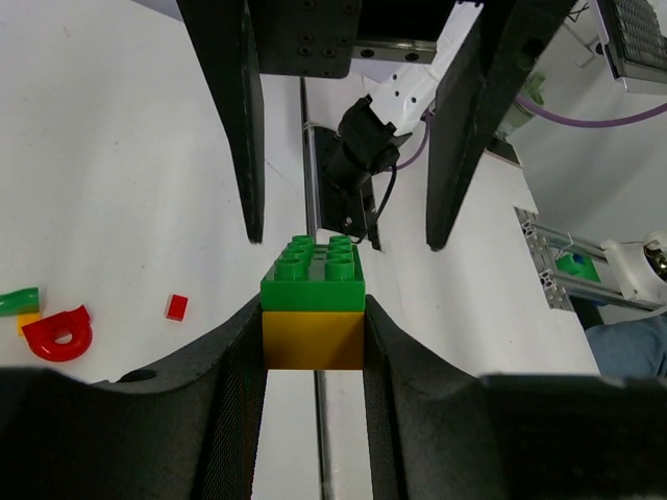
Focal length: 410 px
Prompt: Out of pixel (155, 308) and pixel (80, 99), which is closer in?
Response: pixel (155, 308)

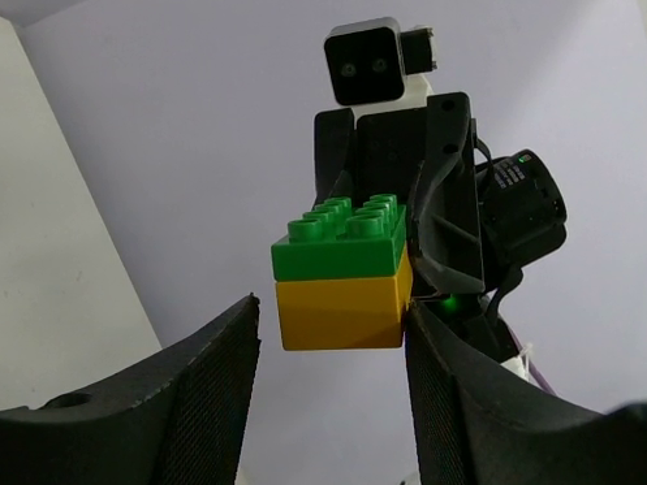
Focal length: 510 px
Prompt: Out of pixel (444, 213) and pixel (142, 458), which is closer in?
Response: pixel (142, 458)

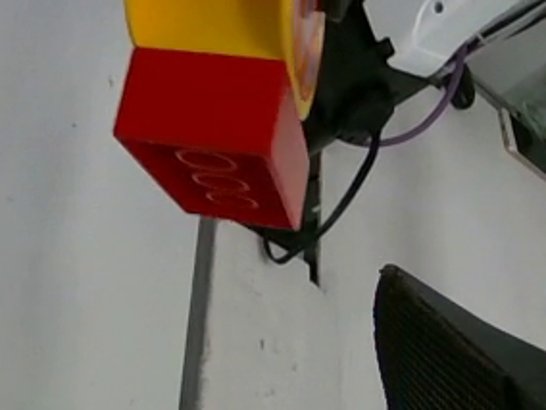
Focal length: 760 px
Prompt: Out of pixel (29, 389) and pixel (172, 285), which is closer in?
Response: pixel (29, 389)

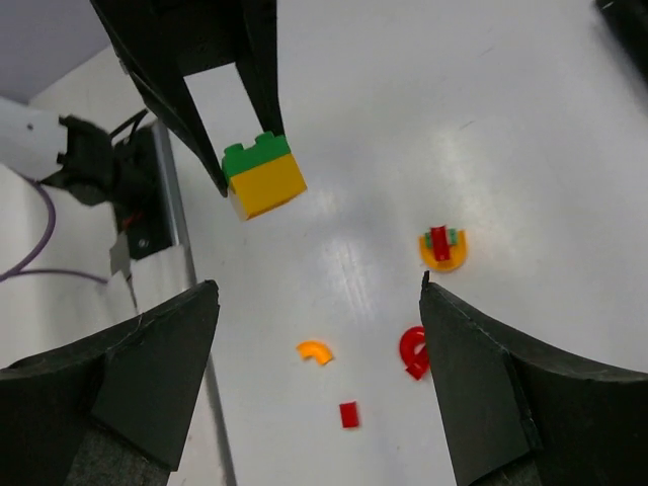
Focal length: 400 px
Prompt: Out of pixel (267, 203) and pixel (117, 120), which is closer in?
Response: pixel (267, 203)

